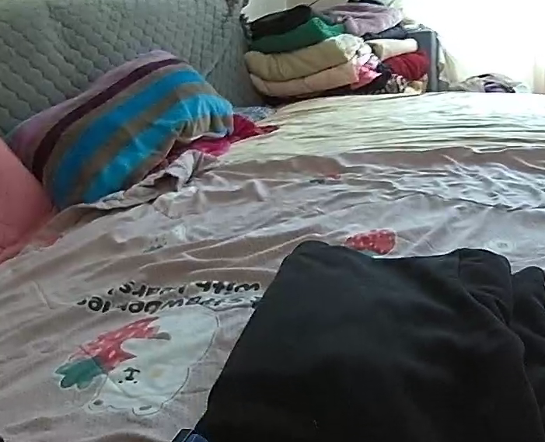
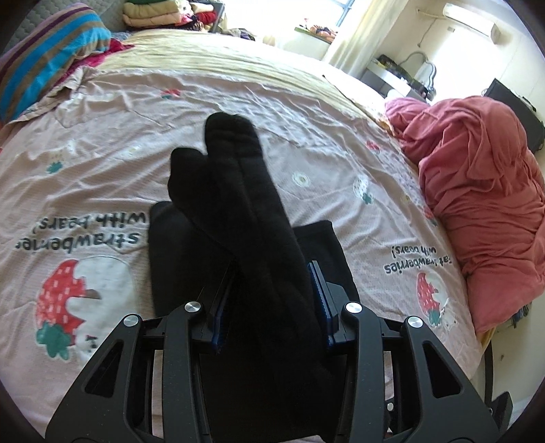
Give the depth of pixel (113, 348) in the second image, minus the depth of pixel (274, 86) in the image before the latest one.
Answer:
-78.4 inches
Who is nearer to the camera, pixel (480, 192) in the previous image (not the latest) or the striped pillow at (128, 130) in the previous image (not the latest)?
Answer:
pixel (480, 192) in the previous image (not the latest)
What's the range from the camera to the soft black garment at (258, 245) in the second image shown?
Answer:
3.8 inches
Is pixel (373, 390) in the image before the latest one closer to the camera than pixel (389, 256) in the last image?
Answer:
yes
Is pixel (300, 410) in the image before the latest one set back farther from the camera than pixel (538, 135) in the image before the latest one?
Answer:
no
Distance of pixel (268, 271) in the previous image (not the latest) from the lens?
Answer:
19.6 inches
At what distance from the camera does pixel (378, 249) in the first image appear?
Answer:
20.0 inches
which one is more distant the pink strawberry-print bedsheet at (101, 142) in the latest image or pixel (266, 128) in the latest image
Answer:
pixel (266, 128) in the latest image
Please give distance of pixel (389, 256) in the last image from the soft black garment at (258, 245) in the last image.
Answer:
12.7 inches
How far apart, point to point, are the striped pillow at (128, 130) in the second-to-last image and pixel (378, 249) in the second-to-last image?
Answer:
27.2 inches
